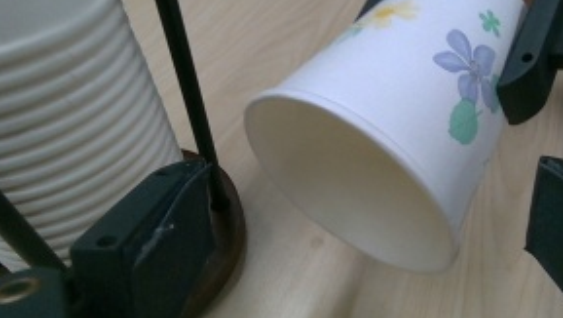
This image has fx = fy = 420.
### What's the distance from my viewpoint to the holder near (180, 67)?
14.3 centimetres, roughly.

### If you stretched a string from point (14, 129) straight to the holder near (180, 67), how long would it be?
Estimated: 5.0 centimetres.

### dist point (443, 116) to point (359, 229)?
About 4.8 centimetres apart.

### Report the depth value at point (14, 129).
It's 11.2 centimetres away.

### Is point (336, 313) in front of point (86, 22), as seen from the camera?
no

